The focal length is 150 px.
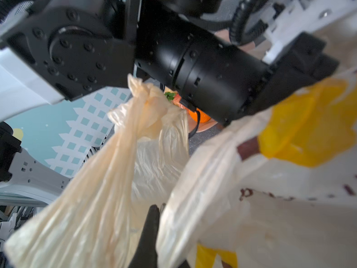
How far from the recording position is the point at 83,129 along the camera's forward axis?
2.052ft

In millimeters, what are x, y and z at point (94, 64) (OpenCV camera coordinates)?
(-59, -46, 99)

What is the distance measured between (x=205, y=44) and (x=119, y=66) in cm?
6.4

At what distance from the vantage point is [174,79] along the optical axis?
12.2 cm

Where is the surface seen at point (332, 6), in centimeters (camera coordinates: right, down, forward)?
(9.4, -7.4, 10.5)

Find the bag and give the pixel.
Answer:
(276,222)

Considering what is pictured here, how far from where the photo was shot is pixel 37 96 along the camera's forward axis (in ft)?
0.359

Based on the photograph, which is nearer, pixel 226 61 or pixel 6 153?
pixel 226 61

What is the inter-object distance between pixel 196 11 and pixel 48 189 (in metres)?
0.356

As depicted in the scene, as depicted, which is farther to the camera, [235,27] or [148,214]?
[235,27]

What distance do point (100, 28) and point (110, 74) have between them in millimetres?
27

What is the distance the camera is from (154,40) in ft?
0.380

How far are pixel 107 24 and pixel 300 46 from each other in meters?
0.112

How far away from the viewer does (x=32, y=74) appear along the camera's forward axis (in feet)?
0.312

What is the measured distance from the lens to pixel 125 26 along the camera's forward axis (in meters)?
0.096

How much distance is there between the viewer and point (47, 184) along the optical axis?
0.265m

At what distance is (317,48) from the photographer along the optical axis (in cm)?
8.7
